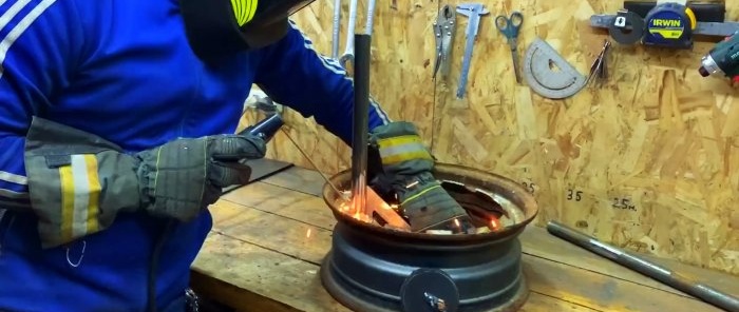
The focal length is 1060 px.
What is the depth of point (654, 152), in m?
2.311
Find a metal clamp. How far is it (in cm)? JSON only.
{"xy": [443, 39], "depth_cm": 248.8}
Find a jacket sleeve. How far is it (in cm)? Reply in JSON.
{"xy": [311, 84], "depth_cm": 224.5}
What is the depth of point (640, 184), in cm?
234.3
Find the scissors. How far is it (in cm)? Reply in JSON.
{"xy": [511, 35], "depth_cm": 239.4}
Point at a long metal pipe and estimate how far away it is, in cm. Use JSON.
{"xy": [360, 120], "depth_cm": 208.2}
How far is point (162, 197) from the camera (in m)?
1.817
